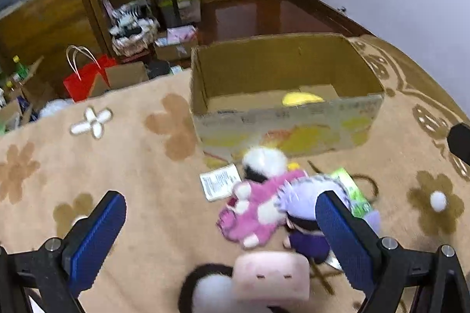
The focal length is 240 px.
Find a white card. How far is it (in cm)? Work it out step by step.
Pixel: (219, 183)
Edge pixels: (203, 189), (239, 177)
Size in pixels = √((239 − 203)² + (189 − 177)²) = 38 px
Actual size ≈ 5.1 cm
Distance = focal length × actual size / size in pixels = 240 × 5.1 / 38 = 32.2 cm
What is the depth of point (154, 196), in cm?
31.1
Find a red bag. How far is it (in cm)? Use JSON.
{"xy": [79, 83], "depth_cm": 77.9}
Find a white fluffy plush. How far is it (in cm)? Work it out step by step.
Pixel: (268, 162)
Edge pixels: (246, 152), (287, 169)
Size in pixels = √((287 − 246)² + (169 − 152)²) = 44 px
Actual size ≈ 5.5 cm
Distance = focal length × actual size / size in pixels = 240 × 5.5 / 44 = 30.0 cm
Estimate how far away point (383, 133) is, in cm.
32.8
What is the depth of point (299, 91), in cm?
40.7
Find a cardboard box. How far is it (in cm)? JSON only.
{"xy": [242, 79], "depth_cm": 39.3}
